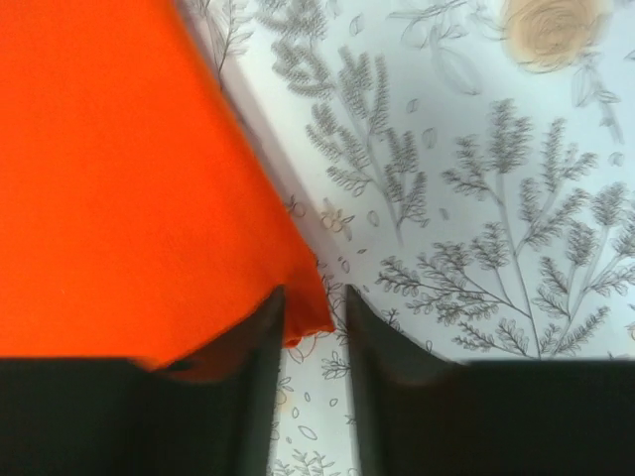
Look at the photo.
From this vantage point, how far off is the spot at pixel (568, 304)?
6.0 in.
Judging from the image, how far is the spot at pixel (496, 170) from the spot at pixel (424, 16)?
2.3 in.
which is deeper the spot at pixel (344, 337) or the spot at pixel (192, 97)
The spot at pixel (344, 337).
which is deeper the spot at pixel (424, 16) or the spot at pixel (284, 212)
The spot at pixel (284, 212).
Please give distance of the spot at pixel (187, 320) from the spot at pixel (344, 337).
2.9 in.
